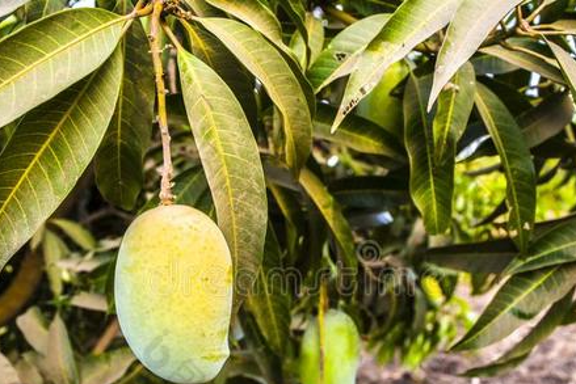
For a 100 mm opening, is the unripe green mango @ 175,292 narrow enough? Yep
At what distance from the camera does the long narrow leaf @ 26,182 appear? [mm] 719 mm
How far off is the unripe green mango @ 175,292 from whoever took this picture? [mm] 723 mm
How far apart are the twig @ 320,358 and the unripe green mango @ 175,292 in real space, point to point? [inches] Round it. 16 in
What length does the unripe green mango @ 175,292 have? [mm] 114 mm
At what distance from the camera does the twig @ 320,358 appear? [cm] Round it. 110 cm
